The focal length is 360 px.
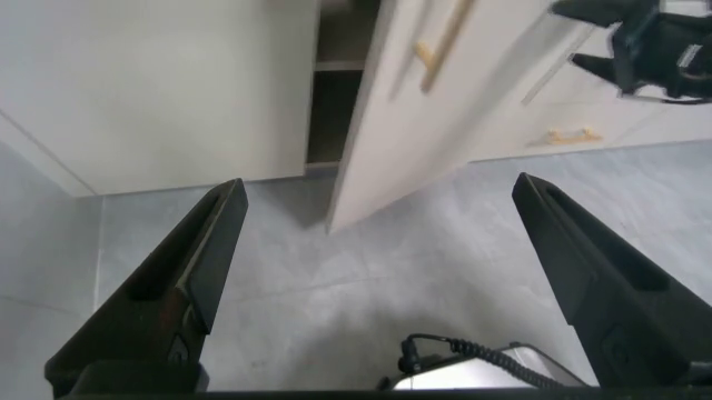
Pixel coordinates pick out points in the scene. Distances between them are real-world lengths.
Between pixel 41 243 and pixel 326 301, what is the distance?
0.504m

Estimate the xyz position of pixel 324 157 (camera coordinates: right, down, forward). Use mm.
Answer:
(-58, -96, 728)

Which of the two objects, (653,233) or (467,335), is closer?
(467,335)

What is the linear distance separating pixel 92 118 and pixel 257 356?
49.9cm

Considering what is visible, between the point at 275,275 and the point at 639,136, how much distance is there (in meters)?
0.986

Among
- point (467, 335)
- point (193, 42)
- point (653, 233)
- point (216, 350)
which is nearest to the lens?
point (193, 42)

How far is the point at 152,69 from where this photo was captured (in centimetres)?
42.8

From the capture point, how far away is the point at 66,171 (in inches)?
22.82

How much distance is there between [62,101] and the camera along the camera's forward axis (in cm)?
44.8

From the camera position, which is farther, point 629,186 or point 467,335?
point 629,186

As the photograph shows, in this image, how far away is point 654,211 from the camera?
1014mm

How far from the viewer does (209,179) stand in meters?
0.694

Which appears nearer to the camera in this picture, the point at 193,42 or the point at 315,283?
the point at 193,42

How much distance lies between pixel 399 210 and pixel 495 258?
0.260 metres

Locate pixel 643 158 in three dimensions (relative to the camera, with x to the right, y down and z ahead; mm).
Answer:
(898, -144, 1096)

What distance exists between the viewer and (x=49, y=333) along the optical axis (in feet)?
1.862

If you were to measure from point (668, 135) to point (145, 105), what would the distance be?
123.3cm

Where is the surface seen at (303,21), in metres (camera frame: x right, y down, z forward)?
(-0.057, -0.209, 0.409)

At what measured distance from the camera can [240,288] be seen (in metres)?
0.750

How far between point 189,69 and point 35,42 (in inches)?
5.77

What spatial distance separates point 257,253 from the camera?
0.785m

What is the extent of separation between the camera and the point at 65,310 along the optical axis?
0.609 meters

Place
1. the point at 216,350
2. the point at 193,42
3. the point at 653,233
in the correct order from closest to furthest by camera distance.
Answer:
1. the point at 193,42
2. the point at 216,350
3. the point at 653,233
